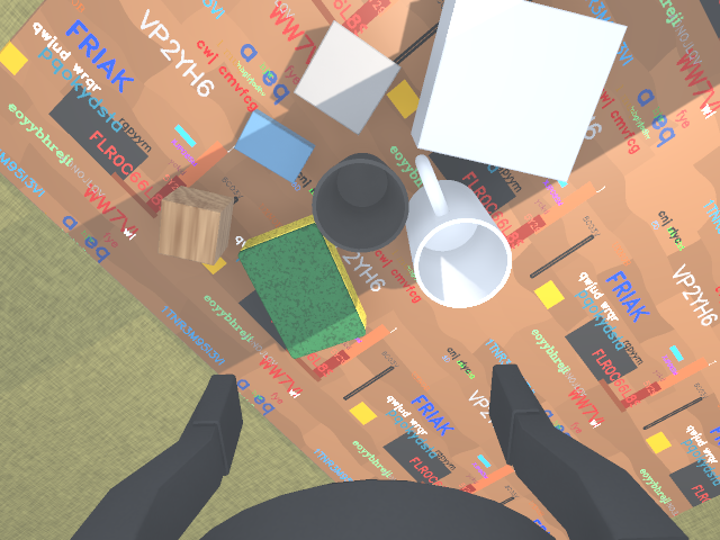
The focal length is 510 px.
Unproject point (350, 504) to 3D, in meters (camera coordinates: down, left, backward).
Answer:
(0.035, 0.001, -0.077)

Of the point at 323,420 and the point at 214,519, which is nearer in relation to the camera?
the point at 323,420

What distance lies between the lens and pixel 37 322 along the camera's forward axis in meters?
1.366

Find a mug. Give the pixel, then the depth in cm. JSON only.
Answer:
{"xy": [456, 250], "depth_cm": 45.2}

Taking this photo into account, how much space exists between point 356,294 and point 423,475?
0.236 m

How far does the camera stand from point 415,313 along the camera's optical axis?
487mm

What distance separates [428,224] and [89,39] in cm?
29.9

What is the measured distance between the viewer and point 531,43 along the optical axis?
32.9 cm

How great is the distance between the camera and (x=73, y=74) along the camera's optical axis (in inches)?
16.08

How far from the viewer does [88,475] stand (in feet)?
5.183

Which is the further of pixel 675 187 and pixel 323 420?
pixel 323 420

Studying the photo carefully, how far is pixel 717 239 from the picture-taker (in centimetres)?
45.1

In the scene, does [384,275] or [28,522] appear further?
[28,522]

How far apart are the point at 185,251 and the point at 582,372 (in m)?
0.392

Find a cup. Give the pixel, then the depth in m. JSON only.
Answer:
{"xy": [360, 204], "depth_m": 0.441}

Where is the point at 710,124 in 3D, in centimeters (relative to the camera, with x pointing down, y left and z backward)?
(-11.7, -28.2, -41.2)

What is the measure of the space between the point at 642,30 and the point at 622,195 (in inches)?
5.01

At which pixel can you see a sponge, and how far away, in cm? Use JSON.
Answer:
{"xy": [304, 287], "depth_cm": 44.0}

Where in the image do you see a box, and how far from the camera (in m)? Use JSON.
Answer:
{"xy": [514, 84], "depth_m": 0.340}

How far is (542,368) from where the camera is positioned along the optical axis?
0.508 meters

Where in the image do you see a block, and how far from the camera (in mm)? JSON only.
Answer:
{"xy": [347, 78], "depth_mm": 354}

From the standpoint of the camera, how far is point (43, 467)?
157.1cm
